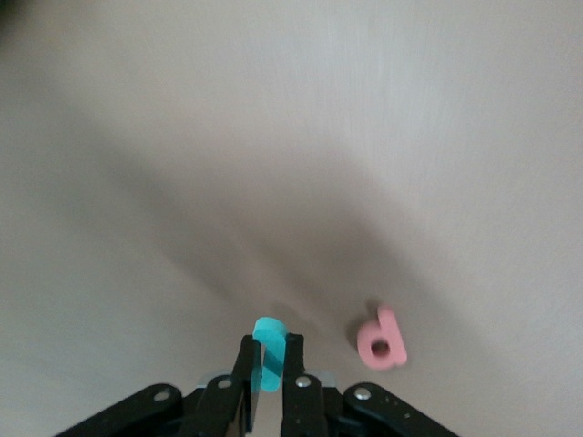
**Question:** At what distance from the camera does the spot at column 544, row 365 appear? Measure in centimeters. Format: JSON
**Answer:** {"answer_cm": 19.4}

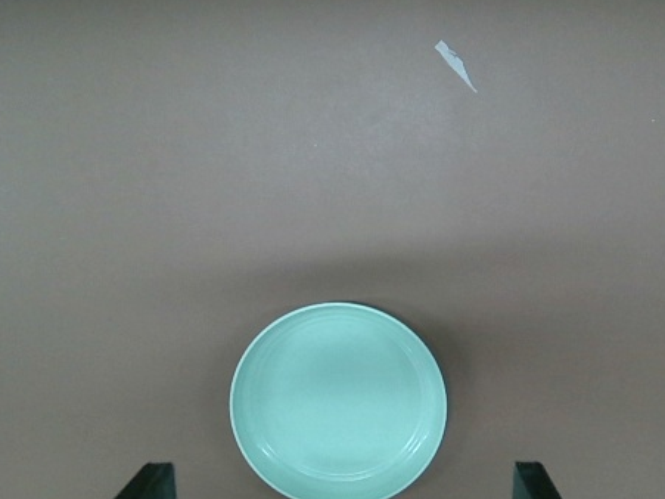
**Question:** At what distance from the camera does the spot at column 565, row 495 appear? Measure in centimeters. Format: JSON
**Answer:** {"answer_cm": 53.6}

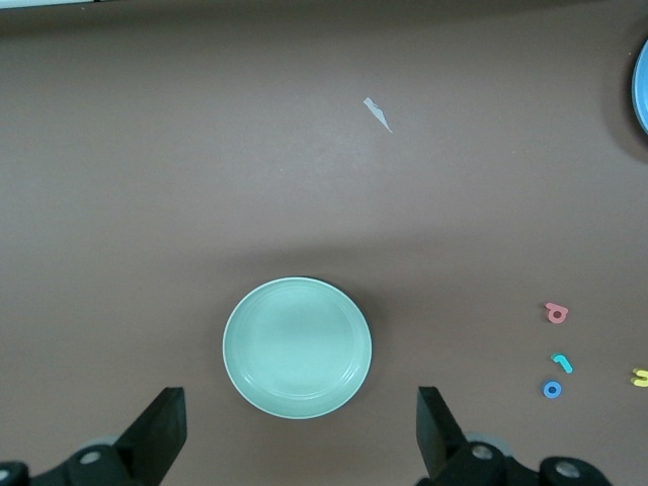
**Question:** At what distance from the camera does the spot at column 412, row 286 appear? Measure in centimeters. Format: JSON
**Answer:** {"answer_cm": 53.5}

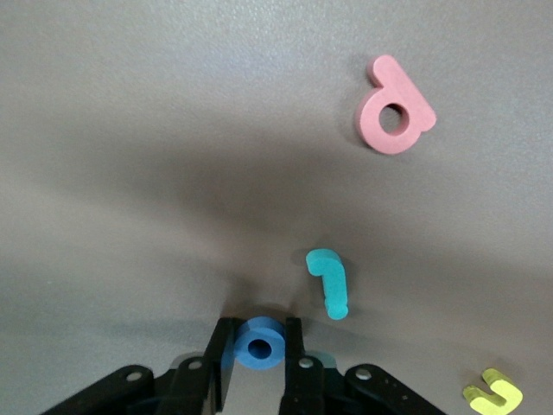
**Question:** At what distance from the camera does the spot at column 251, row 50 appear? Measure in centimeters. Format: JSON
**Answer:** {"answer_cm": 11.6}

